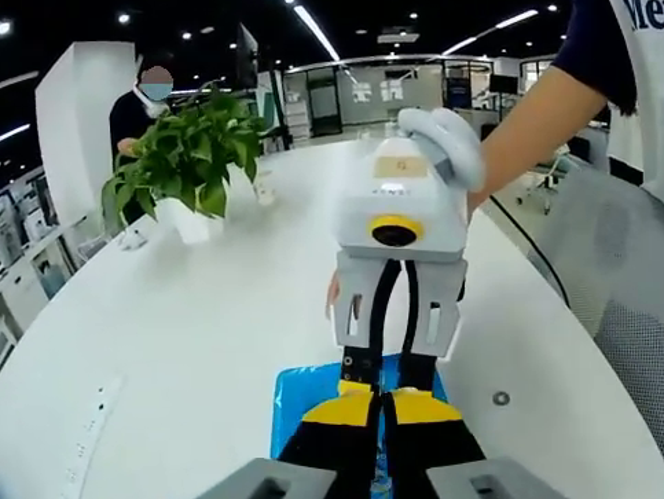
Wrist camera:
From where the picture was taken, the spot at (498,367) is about 22cm away.
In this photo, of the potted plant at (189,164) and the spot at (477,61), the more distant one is the spot at (477,61).
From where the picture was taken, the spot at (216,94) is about 54cm away.
